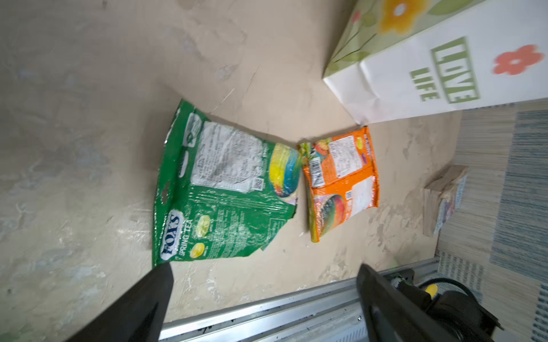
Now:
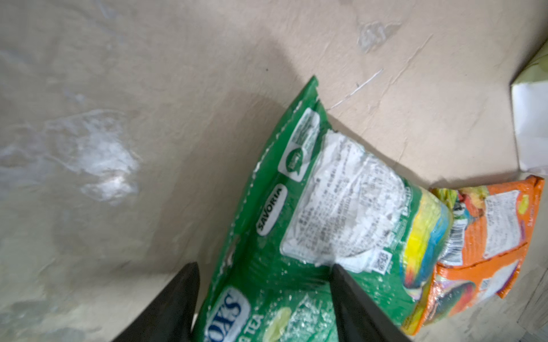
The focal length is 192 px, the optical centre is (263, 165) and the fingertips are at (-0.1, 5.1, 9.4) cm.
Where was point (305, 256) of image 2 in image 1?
[208, 184]
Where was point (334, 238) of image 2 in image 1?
[222, 173]
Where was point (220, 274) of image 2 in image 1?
[164, 203]
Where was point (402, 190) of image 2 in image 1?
[259, 144]
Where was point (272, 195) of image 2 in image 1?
[181, 157]
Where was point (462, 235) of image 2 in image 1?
[319, 167]
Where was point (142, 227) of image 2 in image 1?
[115, 194]
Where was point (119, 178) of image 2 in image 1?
[97, 168]
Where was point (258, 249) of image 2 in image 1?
[182, 185]
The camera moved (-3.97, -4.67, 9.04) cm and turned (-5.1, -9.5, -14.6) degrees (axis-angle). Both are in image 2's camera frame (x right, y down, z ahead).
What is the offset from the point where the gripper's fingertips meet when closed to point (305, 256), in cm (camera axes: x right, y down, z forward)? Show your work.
In image 1: (208, 184)
Lens distortion: small
Corrected for the turn = (208, 184) rotated by (5.1, 9.5, 14.6) degrees = (240, 157)
Shift in y = 157 − 256 = -99 px
Pixels from centre = 157 − 165 = -8 px
Depth = (focal length × move down − pixels from centre × move ahead) / shift = (192 × (-4.67) − (-8) × 9.04) / (-99) = (-896.64 − (-72.32)) / (-99) = -824.32 / (-99) = 8.3 cm
Right of the camera ≈ 1.8 cm
Down from the camera ≈ 3.7 cm
Offset = (right, down, depth) − fingertips = (1.8, 3.7, 8.3) − (-0.1, 5.1, 9.4) = (1.9, -1.4, -1.1) cm
Is that point where the fingertips would close? maybe
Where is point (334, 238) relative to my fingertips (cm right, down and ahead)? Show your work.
In image 1: (222, 173)
Lens distortion: small
Corrected for the turn = (222, 173) rotated by (5.1, 9.5, 14.6) degrees = (256, 150)
Shift in y = 150 − 238 = -88 px
Pixels from centre = 150 − 165 = -15 px
Depth = (focal length × move down − pixels from centre × move ahead) / shift = (192 × (-4.67) − (-15) × 9.04) / (-88) = (-896.64 − (-135.6)) / (-88) = -761.04 / (-88) = 8.6 cm
Right of the camera ≈ 3.2 cm
Down from the camera ≈ 3.1 cm
Offset = (right, down, depth) − fingertips = (3.2, 3.1, 8.6) − (-0.1, 5.1, 9.4) = (3.3, -2.0, -0.8) cm
Is that point where the fingertips would close? no
